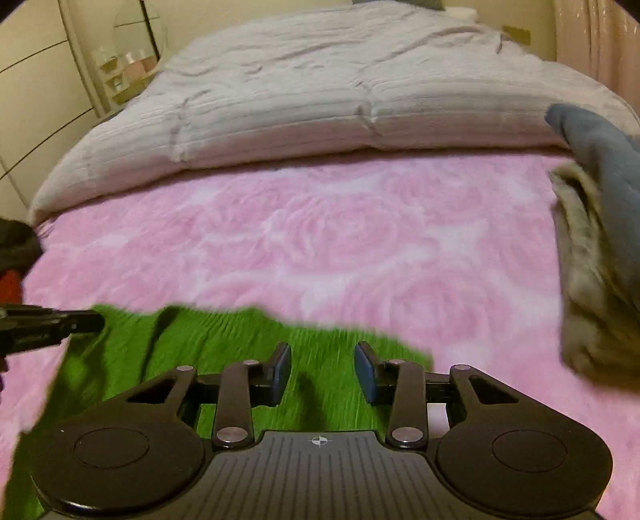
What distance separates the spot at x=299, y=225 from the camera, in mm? 300 millimeters, roughly.
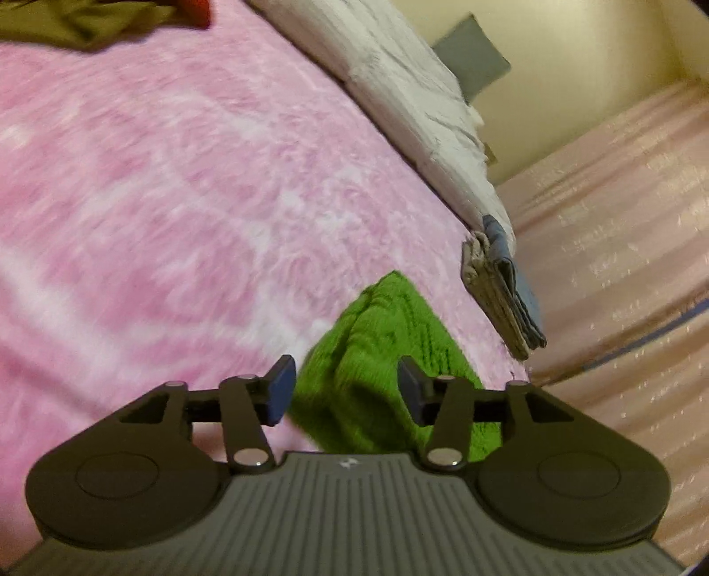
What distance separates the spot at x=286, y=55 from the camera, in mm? 532 millimeters, roughly.
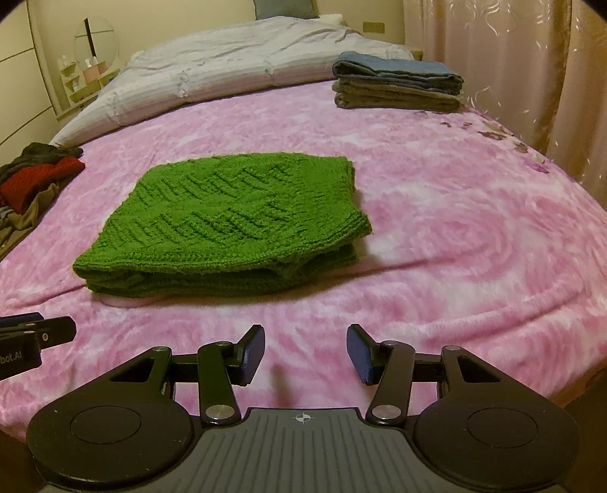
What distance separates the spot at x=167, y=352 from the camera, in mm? 85 millimeters, roughly.
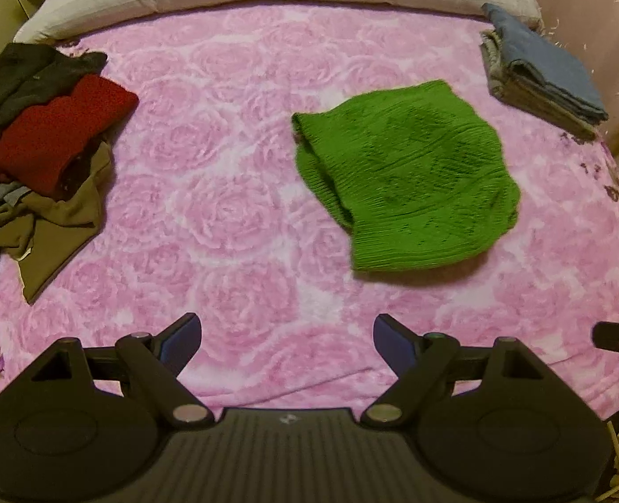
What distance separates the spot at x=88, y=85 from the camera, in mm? 433 millimeters, roughly.
